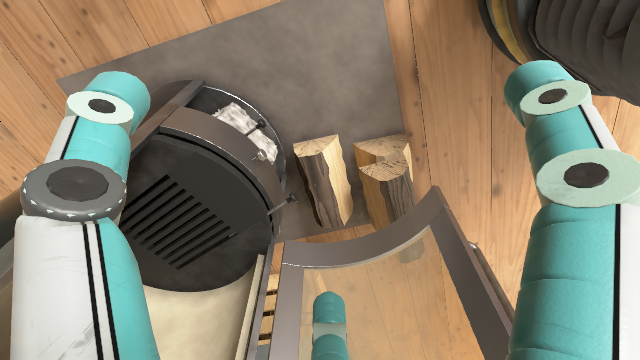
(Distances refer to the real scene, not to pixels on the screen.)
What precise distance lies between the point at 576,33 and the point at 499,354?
0.450 m

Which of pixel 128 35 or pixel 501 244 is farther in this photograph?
pixel 501 244

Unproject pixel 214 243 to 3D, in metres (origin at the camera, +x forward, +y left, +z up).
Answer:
(0.734, 0.245, -0.147)

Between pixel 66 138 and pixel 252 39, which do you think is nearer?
pixel 66 138

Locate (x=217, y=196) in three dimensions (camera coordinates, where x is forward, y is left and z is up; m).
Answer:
(0.657, 0.213, -0.034)

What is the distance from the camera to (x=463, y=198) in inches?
42.43

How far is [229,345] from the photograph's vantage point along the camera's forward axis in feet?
2.076

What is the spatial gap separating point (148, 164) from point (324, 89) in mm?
481

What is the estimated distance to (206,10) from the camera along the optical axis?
0.766m

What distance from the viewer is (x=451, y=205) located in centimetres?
109.5

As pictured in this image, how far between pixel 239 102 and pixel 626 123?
1.115m

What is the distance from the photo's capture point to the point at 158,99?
735 millimetres

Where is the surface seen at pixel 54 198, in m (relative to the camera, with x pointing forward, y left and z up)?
(0.062, 0.052, -0.004)

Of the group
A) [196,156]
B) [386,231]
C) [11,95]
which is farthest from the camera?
[11,95]

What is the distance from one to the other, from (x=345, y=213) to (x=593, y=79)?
0.682 meters

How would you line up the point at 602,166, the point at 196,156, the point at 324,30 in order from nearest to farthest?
the point at 602,166 → the point at 196,156 → the point at 324,30

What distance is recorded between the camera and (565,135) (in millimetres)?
75

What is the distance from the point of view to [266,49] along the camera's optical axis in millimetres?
811

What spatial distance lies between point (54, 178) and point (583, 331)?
0.098 meters

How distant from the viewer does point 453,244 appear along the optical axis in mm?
515

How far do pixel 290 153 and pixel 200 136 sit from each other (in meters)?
0.395

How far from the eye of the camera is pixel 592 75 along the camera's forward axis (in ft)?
1.701

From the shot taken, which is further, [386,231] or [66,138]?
[386,231]
